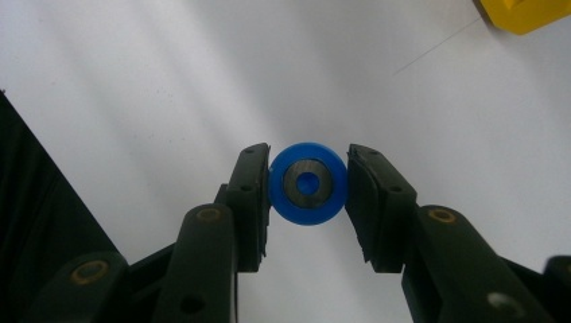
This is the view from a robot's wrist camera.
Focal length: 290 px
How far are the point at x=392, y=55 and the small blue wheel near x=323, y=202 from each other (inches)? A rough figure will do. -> I get 5 inches.
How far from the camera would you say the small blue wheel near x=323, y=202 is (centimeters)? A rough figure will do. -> 9 centimeters.
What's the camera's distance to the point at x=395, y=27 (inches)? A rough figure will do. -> 7 inches, roughly.
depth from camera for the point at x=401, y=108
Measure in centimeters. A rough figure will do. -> The point at x=401, y=108 sits about 19 centimeters away.
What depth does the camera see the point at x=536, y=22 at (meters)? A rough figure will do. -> Looks like 0.15 meters.
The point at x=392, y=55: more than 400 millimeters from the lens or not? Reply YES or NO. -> NO.
